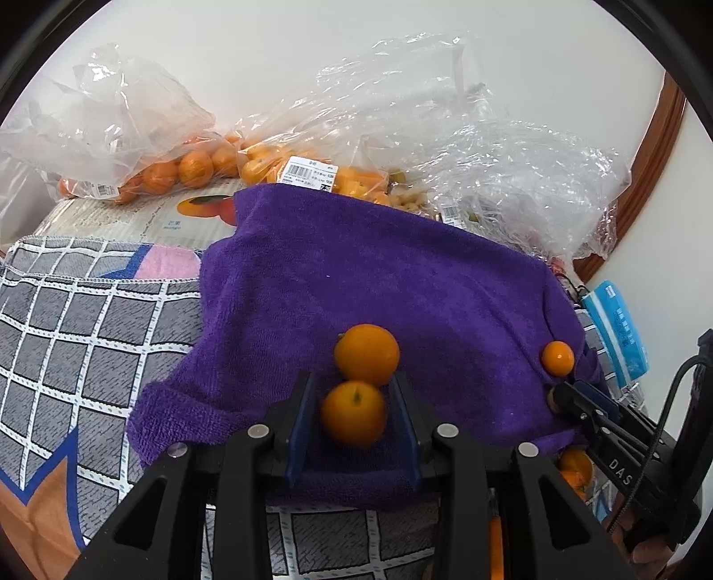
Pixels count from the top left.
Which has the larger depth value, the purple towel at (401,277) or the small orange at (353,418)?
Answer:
purple towel
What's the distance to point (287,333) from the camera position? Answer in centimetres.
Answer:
14
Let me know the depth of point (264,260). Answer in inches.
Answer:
6
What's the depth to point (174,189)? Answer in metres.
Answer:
0.22
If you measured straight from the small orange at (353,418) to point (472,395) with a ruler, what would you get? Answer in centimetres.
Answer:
10
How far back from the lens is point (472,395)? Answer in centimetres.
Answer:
17
